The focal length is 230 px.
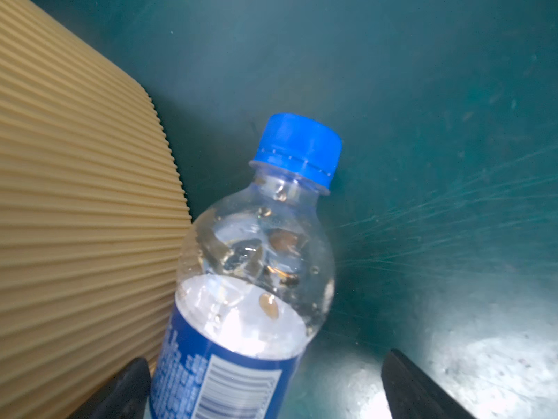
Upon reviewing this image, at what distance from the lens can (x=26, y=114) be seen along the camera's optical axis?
0.258 feet

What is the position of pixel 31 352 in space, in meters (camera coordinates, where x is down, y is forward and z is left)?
(0.037, 0.057, 0.069)

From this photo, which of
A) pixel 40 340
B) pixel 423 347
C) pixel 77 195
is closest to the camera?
pixel 40 340

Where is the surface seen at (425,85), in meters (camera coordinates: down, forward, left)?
(-0.049, 0.110, -0.062)

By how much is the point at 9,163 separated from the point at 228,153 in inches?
3.52

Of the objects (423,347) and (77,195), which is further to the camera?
(423,347)

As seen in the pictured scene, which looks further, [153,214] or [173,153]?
[173,153]

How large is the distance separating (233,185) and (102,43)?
0.15 meters

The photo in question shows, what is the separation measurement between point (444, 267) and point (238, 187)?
0.342 feet

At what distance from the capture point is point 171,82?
0.15 meters

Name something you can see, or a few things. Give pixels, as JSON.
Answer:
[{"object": "blue-capped bottle", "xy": [258, 254]}]

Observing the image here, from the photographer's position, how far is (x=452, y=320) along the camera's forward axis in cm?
10.1

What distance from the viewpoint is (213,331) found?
0.230 feet

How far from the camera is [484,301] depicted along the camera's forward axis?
99 millimetres

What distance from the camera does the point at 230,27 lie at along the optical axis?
5.60 inches

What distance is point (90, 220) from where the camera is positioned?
0.279 ft

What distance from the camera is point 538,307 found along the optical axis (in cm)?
9.4

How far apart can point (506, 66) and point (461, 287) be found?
82mm
